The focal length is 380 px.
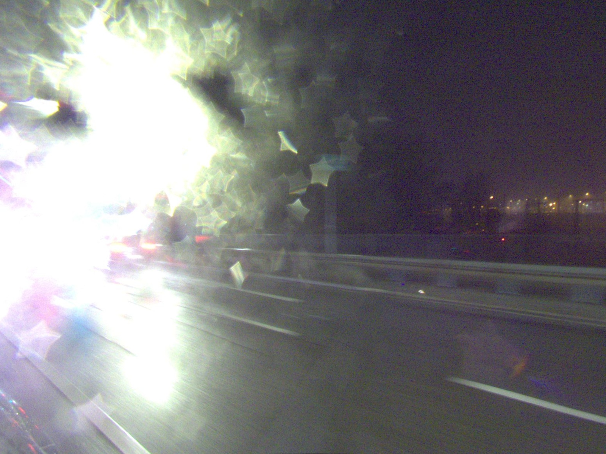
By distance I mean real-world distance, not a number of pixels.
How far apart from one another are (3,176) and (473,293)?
3069 inches

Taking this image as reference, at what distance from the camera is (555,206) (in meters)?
34.9

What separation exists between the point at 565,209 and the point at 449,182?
62.1 feet

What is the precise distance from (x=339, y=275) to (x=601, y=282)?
19.0ft

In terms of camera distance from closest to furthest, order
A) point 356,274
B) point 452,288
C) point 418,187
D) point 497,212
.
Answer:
point 452,288 → point 356,274 → point 418,187 → point 497,212

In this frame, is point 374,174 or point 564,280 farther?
point 374,174

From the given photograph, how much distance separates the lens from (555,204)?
35.2m

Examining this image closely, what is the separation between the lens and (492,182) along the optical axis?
211 feet

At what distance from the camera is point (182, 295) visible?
25519mm

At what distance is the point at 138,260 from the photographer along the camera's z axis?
14544 mm

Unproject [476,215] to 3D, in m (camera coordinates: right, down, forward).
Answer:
(30.69, -2.06, 65.58)

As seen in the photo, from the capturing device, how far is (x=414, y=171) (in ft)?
180

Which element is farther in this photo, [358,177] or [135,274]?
[358,177]

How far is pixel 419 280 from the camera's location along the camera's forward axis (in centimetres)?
924

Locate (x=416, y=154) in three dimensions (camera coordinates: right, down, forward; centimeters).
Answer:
(1548, -963, 5101)

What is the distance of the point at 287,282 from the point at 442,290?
14.6 feet

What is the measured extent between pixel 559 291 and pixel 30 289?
13.0 meters

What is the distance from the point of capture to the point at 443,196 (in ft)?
164

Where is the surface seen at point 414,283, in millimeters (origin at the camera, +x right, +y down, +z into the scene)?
(2693, 1325, 8995)

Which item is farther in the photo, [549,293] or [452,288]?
[452,288]

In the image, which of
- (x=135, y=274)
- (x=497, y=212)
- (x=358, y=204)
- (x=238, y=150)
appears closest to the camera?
(x=135, y=274)

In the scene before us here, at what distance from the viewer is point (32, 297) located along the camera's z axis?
9.15 meters

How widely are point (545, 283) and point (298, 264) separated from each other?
23.7ft
